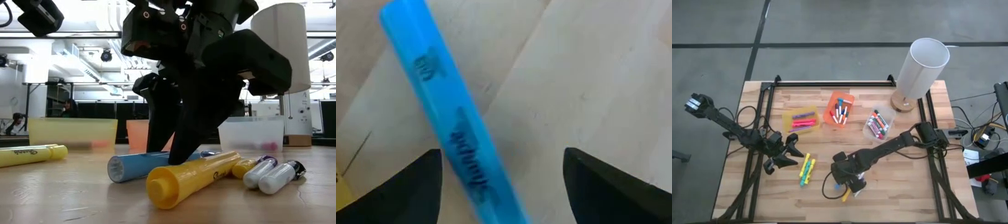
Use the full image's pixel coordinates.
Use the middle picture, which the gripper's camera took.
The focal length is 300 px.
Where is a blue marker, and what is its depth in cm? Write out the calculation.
Pixel: (455, 145)
Opposite edges: (445, 154), (489, 133)
Apparent size = sqrt((489 - 445)^2 + (154 - 133)^2) = 49 px
Real size ≈ 1.7 cm
Depth = focal length * real size / apparent size = 300 * 1.7 / 49 = 10.4 cm
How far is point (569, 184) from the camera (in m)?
0.101
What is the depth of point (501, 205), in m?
0.105
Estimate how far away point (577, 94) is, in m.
0.120
